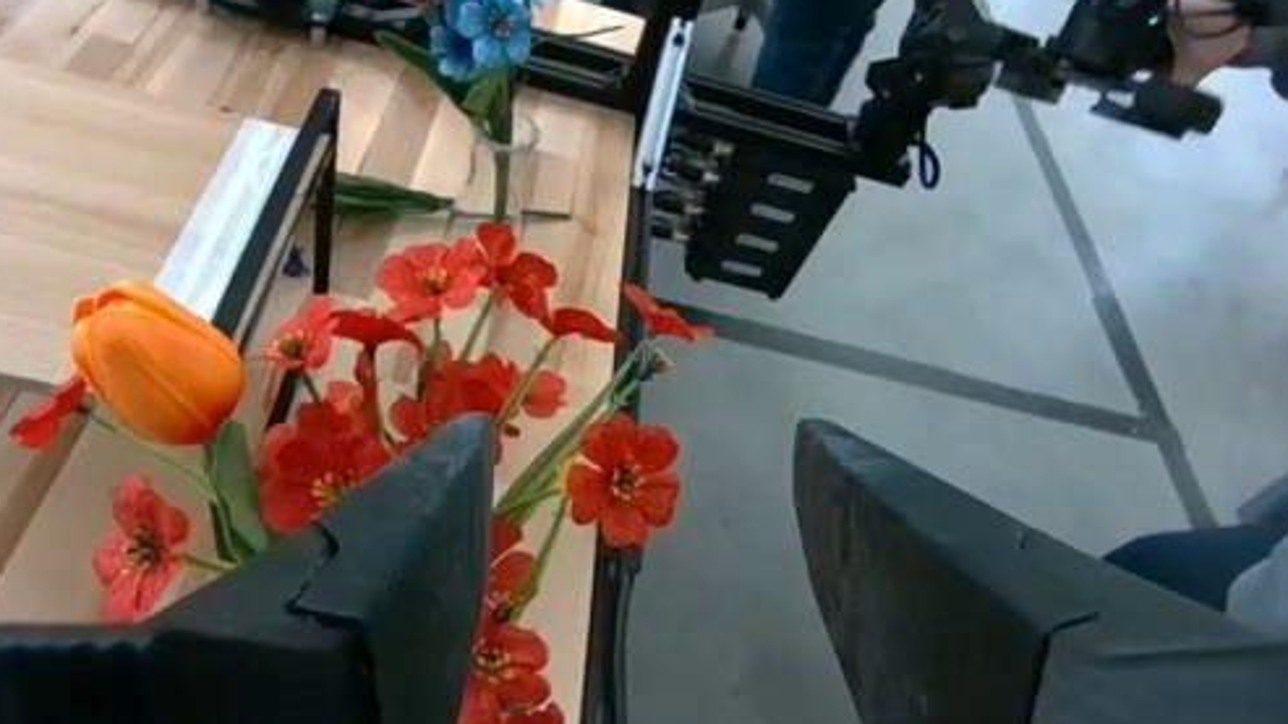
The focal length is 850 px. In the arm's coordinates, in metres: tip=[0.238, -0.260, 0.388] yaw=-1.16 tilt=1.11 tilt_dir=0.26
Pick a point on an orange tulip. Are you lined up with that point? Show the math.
Orange tulip: pixel (158, 362)
Going straight down, the gripper lands: below the image
Gap right in the image ≈ -0.088 m
Gap up in the image ≈ 0.067 m
Image right, in the arm's axes = (cos(yaw), sin(yaw)) = (cos(-1.16), sin(-1.16)) = (0.399, -0.917)
Image up, in the arm's axes = (-sin(yaw), cos(yaw)) = (0.917, 0.399)
Move = gap right · image right + gap up · image up = -0.088 · (0.399, -0.917) + 0.067 · (0.917, 0.399) = (0.026, 0.107) m
New position = tip + move = (0.238, -0.260) + (0.026, 0.107) = (0.264, -0.153) m
Length of the move = √(0.026² + 0.107²) = 0.110 m
Lined up (within 0.02 m)? 0.110 ≥ 0.02, so no
